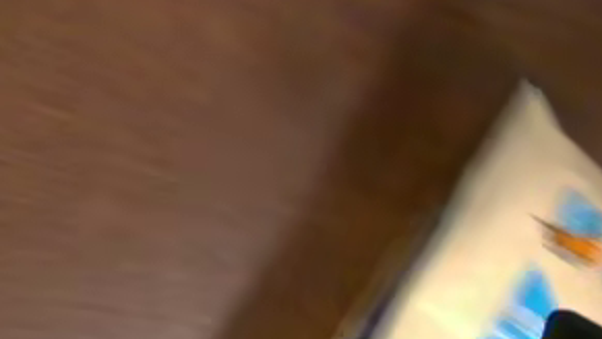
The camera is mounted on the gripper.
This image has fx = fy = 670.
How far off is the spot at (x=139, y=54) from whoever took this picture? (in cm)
Approximately 17.3cm.

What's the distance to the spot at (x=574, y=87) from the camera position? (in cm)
Approximately 22.1cm.

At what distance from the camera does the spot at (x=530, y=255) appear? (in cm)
Approximately 18.9cm.

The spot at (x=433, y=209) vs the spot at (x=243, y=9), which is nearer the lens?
The spot at (x=243, y=9).

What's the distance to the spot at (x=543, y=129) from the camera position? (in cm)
Approximately 19.0cm.

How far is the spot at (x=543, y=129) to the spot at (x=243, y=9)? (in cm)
Approximately 8.7cm.

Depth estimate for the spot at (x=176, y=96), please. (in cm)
Approximately 17.9cm.

